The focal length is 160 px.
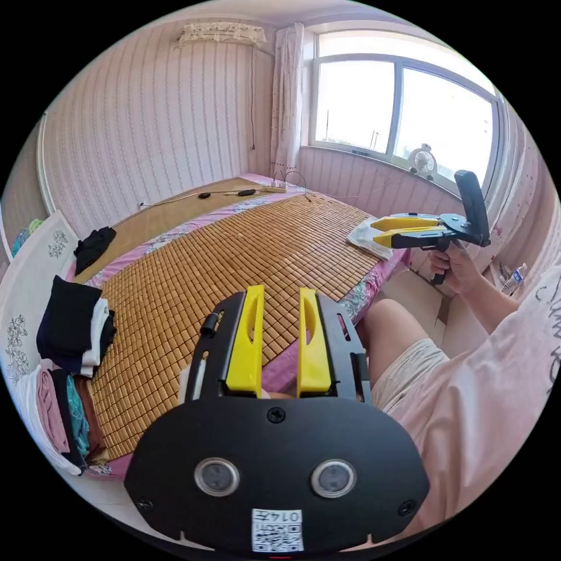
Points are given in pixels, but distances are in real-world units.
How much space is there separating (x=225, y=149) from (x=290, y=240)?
5.392 ft

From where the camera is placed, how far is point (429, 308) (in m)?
1.14

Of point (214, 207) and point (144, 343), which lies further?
point (214, 207)

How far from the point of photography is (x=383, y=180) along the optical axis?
1.24 metres

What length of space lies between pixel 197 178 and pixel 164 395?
6.467ft

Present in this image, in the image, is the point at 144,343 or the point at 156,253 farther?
the point at 156,253

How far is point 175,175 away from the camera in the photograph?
1.24 metres

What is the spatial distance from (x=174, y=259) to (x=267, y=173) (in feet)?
6.52

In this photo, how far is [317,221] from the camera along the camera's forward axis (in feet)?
2.99

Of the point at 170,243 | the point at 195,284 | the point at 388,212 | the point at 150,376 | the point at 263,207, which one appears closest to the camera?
the point at 150,376

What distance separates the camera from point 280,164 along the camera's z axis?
5.693 feet

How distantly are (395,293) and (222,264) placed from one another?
1395mm

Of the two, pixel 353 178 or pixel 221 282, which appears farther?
pixel 353 178

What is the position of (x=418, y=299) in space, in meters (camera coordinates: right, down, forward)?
(1.237, 0.124, 1.217)

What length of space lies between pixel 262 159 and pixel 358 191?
1312 mm

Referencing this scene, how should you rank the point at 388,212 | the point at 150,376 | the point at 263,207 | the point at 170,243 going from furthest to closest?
the point at 388,212 > the point at 263,207 > the point at 170,243 > the point at 150,376

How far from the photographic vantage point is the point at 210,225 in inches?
34.40

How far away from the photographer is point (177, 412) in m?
0.04

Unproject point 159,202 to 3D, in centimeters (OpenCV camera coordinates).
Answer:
(-130.8, -87.3, 129.1)

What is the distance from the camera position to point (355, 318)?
1.746 ft

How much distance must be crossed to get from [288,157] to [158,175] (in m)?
1.46

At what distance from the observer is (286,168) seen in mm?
1721

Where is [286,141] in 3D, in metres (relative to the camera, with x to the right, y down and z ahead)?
(0.028, -1.685, 1.483)
